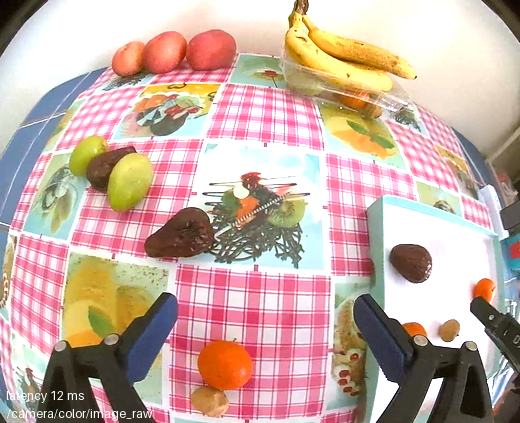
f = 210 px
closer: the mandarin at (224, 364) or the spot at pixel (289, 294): the mandarin at (224, 364)
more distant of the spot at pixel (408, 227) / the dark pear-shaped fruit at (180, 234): the spot at pixel (408, 227)
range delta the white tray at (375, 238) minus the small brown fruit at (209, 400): 6.5 centimetres
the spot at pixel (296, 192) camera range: 19.0 centimetres
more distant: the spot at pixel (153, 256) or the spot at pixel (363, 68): the spot at pixel (363, 68)
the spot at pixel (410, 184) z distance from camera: 21.0 centimetres
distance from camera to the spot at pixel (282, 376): 12.3 centimetres
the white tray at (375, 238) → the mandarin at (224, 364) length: 15.1 centimetres
